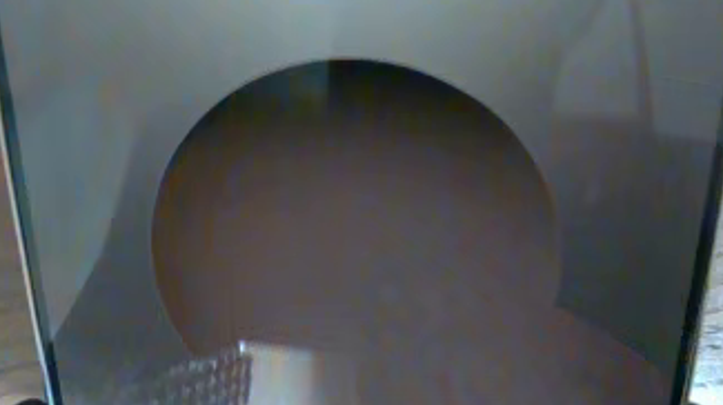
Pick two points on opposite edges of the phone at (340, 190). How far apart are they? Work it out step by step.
True size ≈ 9.1 cm
Edge pixels: (12, 190), (721, 190)
Size in the image = 721 - 12 = 709 px
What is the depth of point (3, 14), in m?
0.08
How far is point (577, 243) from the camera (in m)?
0.09
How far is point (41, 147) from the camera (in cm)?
8.8
